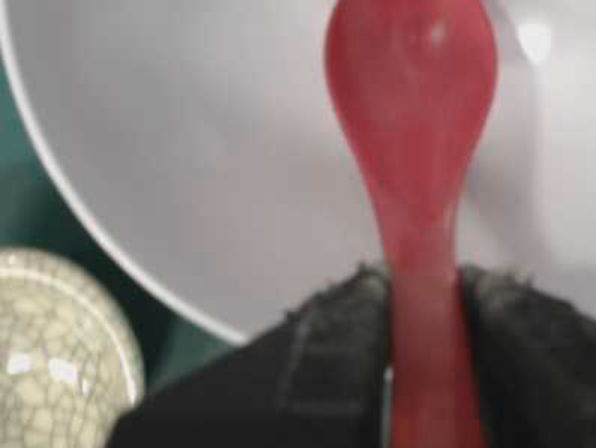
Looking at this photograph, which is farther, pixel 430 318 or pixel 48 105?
pixel 48 105

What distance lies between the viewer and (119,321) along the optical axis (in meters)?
0.249

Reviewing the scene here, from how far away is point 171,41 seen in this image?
22.6 cm

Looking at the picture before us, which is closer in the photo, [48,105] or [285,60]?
[48,105]

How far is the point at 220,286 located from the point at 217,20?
6.6 centimetres

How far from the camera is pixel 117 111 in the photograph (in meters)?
0.212

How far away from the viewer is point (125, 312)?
0.276 m

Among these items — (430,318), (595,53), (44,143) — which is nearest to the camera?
(430,318)

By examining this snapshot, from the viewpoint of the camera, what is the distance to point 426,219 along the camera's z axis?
162 mm

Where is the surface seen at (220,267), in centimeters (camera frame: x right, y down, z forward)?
(-1.7, 0.9, 21.2)

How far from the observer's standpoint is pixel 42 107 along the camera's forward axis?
0.197 meters

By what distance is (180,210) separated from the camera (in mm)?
215

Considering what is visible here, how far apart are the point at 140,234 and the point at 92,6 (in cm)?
4.9

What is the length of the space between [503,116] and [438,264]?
3.42 inches

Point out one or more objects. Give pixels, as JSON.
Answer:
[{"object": "pink spoon", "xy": [415, 93]}]

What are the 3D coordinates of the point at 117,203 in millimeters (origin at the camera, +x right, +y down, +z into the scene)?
(-37, -4, 205)

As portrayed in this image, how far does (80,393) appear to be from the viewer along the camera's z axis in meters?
0.279
